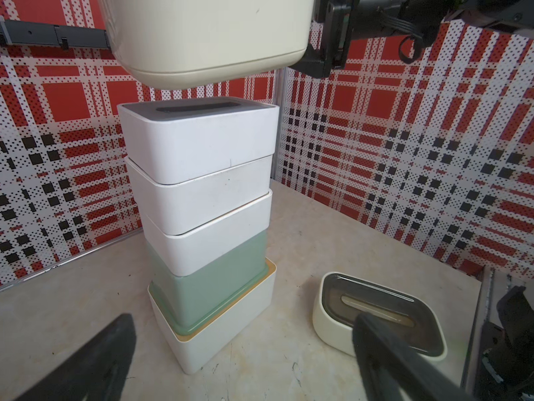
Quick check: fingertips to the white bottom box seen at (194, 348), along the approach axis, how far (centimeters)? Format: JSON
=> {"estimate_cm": 14.4}
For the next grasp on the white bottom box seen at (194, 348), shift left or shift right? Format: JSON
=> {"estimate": "left"}
